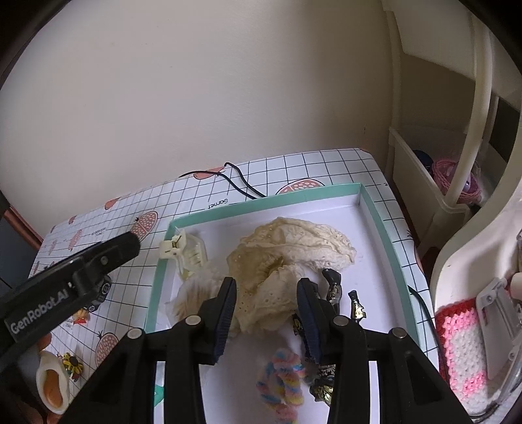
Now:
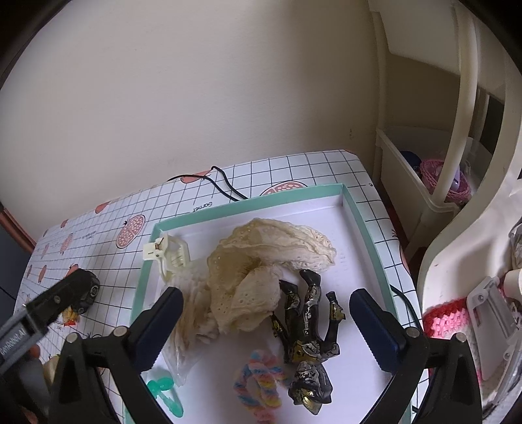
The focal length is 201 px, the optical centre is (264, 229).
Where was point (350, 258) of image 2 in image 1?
[368, 257]
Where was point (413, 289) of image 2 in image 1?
[426, 289]
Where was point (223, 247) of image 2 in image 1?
[245, 246]
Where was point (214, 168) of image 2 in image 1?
[227, 164]
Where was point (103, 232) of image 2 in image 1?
[114, 228]
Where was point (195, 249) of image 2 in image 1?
[212, 247]
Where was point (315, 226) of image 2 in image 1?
[333, 225]
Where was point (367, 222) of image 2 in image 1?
[384, 222]
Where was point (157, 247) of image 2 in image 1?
[174, 245]
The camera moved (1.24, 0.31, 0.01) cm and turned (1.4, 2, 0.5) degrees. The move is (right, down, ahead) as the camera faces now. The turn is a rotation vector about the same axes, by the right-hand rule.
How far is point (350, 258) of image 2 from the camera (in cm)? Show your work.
In image 1: (368, 257)
Lens distortion: too large to triangulate
Estimated depth ≈ 17.4 cm
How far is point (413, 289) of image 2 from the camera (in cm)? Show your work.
In image 1: (426, 289)
Lens distortion: too large to triangulate
Estimated depth ≈ 14.2 cm
